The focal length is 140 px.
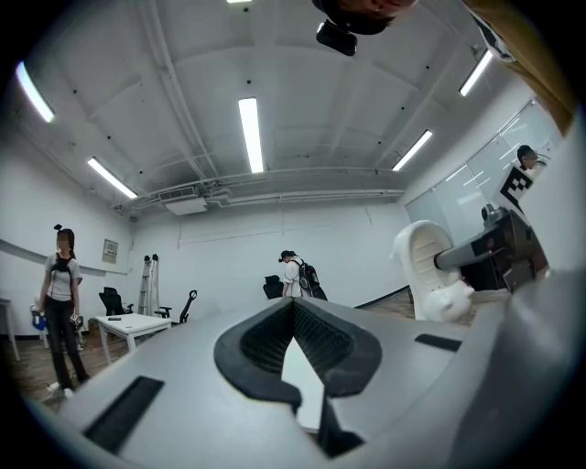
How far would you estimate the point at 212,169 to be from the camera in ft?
8.86

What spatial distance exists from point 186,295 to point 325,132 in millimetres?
4703

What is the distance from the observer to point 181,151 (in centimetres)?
180.2

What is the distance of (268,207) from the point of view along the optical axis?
133.56 inches

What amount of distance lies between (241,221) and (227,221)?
340 mm

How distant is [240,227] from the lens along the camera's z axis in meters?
3.13

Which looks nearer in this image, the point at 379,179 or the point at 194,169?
the point at 194,169

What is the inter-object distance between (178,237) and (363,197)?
494.7 centimetres

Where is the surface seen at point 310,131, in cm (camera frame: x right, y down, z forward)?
(39.7, -212.7, 252.7)

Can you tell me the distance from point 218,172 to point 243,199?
0.98 m

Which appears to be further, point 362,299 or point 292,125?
point 362,299

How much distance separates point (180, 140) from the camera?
162.0 cm

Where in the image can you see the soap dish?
(431, 269)

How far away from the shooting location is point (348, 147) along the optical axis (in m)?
3.12

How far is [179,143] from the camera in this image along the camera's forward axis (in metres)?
1.65

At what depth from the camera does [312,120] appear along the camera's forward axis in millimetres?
2284

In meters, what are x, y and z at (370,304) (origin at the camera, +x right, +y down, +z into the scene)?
(1.878, 1.744, 2.834)

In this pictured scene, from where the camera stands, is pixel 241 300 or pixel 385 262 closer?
pixel 241 300
